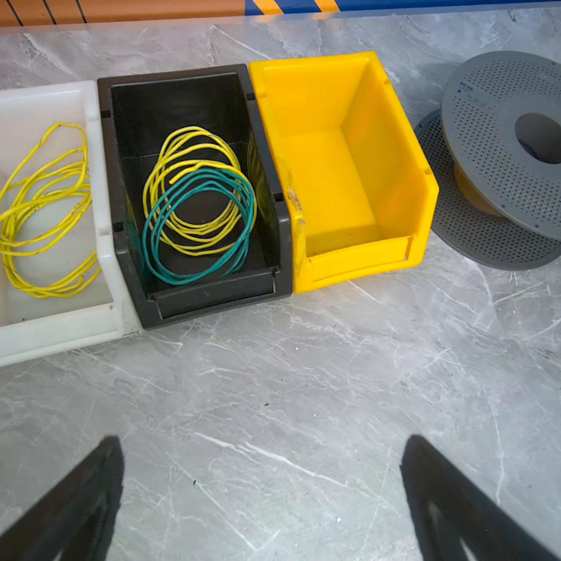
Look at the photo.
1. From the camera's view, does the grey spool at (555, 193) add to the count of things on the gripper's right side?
yes
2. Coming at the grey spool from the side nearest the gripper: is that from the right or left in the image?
left
